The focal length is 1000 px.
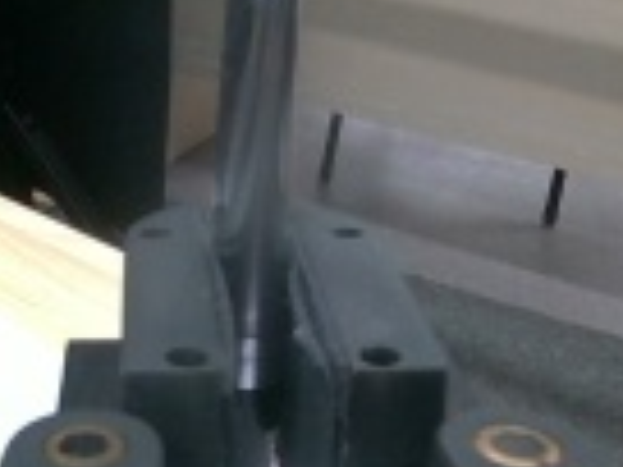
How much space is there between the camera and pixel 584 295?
1688 mm

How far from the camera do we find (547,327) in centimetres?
162.8

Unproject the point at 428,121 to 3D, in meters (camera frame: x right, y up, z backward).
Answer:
(0.174, 0.175, -1.593)

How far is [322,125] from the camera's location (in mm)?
2084

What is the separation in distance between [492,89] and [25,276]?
3.603ft

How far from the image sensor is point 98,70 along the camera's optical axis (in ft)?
4.531

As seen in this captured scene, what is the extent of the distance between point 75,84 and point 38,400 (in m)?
1.083

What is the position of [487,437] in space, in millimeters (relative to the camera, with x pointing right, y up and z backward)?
(12, -15, -74)

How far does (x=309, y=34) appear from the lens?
1636 millimetres

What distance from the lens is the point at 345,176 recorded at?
201.1cm

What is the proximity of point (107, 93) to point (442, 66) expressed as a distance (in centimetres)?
50.4

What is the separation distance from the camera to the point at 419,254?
1780mm

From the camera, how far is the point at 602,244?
1.803 meters

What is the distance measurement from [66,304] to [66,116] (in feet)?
3.357

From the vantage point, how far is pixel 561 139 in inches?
58.61

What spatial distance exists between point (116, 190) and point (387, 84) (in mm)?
459

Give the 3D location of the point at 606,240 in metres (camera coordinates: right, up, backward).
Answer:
(0.498, -0.011, -1.812)
